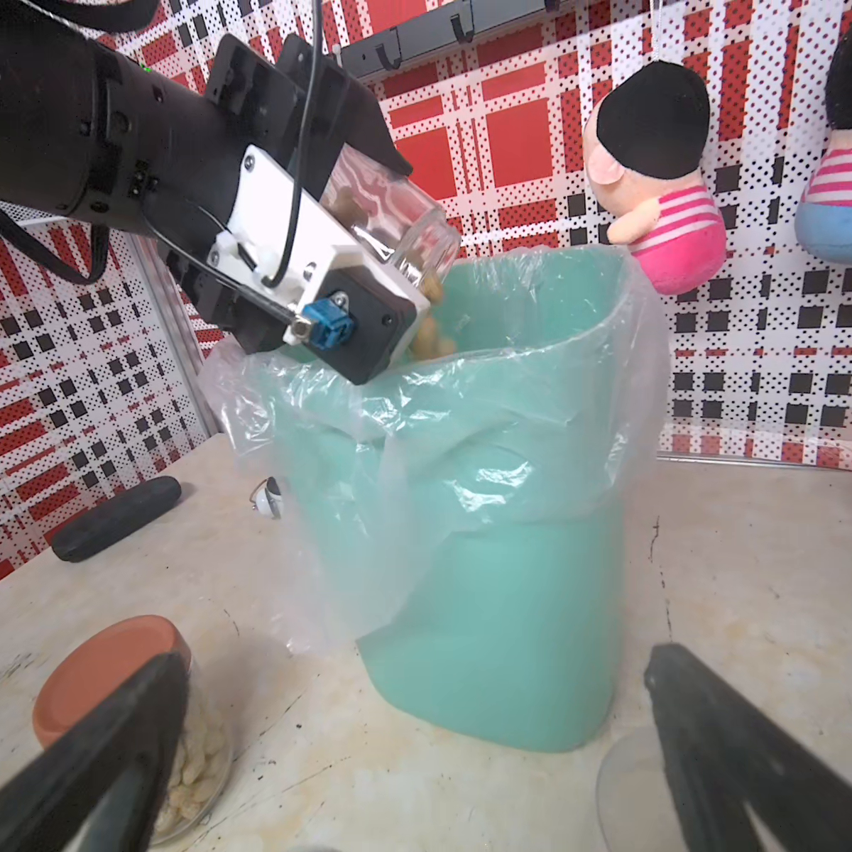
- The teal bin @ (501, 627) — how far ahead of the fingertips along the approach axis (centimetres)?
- 11.8 cm
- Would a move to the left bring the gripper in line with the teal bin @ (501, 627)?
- No
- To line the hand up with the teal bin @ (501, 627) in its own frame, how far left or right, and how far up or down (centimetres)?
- Right by 4.6 cm, down by 11.7 cm
